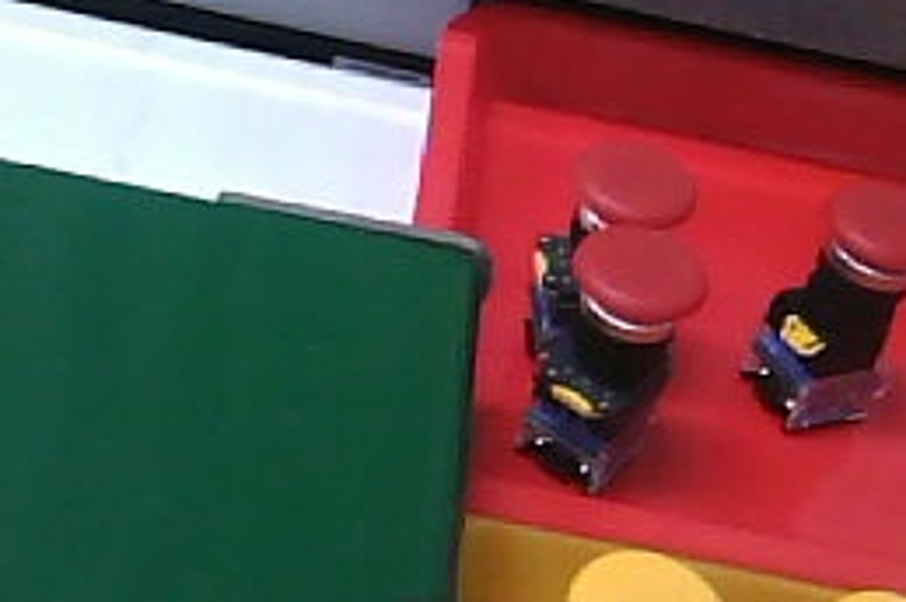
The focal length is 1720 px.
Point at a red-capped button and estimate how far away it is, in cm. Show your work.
Location: (638, 183)
Opposite edges: (577, 177), (695, 191)
Size in pixels = sqrt((695 - 577)^2 + (191 - 177)^2) = 119 px
True size ≈ 3.6 cm
Distance from the camera = focal length * true size / size in pixels = 1720 * 3.6 / 119 = 52.0 cm
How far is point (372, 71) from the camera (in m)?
0.668
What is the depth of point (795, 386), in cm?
54.0
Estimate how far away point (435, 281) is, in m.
0.473
